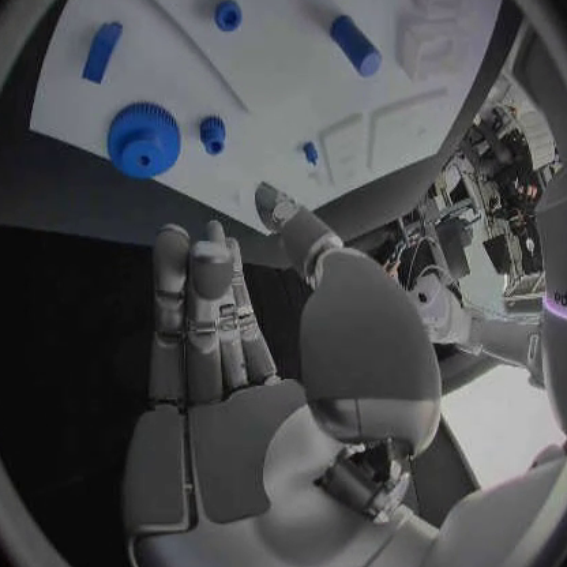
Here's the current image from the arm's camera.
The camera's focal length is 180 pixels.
Input: From where this photo was taken, how far away is the blue gear located at (139, 139)? No need to be exact.
Output: The camera is 9 centimeters from the blue gear located at (139, 139).
Input: which of the point at (255, 149) and the point at (428, 231) does the camera see from farther away
Output: The more distant is the point at (428, 231).
Input: Compare the depth of the point at (385, 132) and the point at (325, 190); which is closer to the camera?
Output: The point at (385, 132) is closest.
Input: I'd like to know the distance between the blue gear located at (139, 139) and the point at (393, 90). No need to be exact.
Output: It's about 23 centimeters.
Input: Order the point at (395, 184) and the point at (393, 90) by distance to the camera: which is closest?
Output: The point at (393, 90) is closer.
Input: Range to the point at (244, 106)? No need to be exact.
Output: The point at (244, 106) sits about 12 centimeters away.
